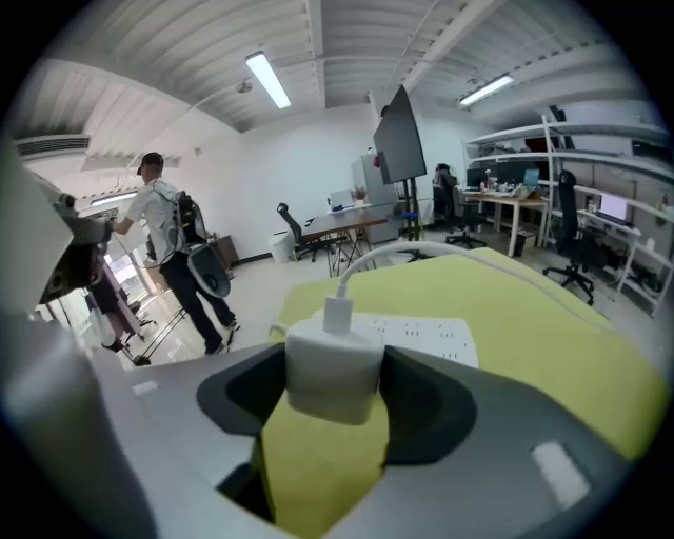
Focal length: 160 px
Looking at the white charger seen at (x=334, y=359) and point (x=215, y=190), the camera sits closer to the white charger seen at (x=334, y=359).
Of point (x=302, y=301) and point (x=245, y=194), the one farther from the camera is point (x=245, y=194).
Measured from the camera, point (x=258, y=163) is 2.59 metres away.
Point (x=235, y=286) and point (x=463, y=294) differ in depth, and the closer of them is point (x=463, y=294).
The estimated distance from point (x=463, y=294) to the white charger seen at (x=334, y=359) is 0.29 metres.
From the lens, point (x=301, y=274) is about 2.35 metres away.
